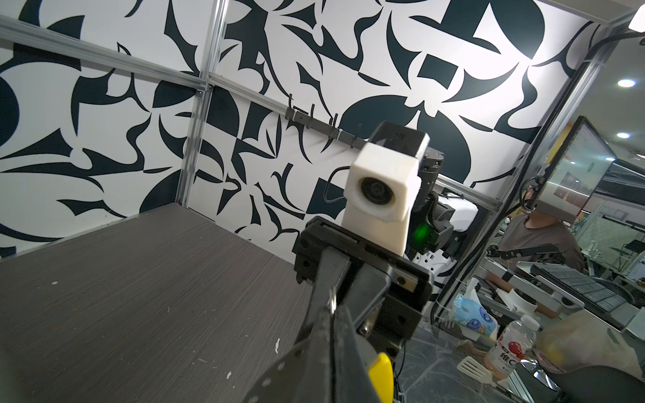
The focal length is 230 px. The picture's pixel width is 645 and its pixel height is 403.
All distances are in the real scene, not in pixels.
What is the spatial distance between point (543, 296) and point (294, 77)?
3.101ft

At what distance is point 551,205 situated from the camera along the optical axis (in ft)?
1.837

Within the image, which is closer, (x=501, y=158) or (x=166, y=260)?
(x=166, y=260)

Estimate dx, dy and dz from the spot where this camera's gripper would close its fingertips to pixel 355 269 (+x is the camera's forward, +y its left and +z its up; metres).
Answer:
(0.060, -0.018, 0.002)

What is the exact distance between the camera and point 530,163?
0.620 m

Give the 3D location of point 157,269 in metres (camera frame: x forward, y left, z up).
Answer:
(0.562, 0.435, -0.180)

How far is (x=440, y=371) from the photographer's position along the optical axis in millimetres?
619

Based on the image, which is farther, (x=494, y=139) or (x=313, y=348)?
(x=494, y=139)

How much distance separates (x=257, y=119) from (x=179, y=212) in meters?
0.415

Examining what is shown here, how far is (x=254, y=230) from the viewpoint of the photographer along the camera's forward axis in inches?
34.43

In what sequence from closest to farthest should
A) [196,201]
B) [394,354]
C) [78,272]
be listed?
[394,354] < [78,272] < [196,201]

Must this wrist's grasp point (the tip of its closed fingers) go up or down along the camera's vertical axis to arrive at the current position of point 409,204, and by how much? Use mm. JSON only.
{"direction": "up", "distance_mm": 45}

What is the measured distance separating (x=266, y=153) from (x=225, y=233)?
30.0cm

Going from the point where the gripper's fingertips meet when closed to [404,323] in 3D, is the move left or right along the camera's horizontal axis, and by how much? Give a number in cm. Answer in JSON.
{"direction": "right", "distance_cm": 5.2}

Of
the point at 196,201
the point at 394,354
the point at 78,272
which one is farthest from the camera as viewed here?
the point at 196,201

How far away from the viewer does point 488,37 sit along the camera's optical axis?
610 mm

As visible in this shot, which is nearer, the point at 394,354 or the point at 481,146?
the point at 394,354

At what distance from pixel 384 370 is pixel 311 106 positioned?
71.6 cm

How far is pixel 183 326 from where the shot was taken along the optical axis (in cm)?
46.9

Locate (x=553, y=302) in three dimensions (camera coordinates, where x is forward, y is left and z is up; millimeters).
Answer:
(611, -605, -279)

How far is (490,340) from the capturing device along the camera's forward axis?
73.7 centimetres

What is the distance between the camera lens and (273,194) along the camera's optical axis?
32.57 inches

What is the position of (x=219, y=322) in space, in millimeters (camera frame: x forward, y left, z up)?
(507, 250, -273)

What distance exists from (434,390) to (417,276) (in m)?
0.606

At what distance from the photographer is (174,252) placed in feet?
2.071

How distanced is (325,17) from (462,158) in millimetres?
572

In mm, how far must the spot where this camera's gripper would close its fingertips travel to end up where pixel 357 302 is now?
41
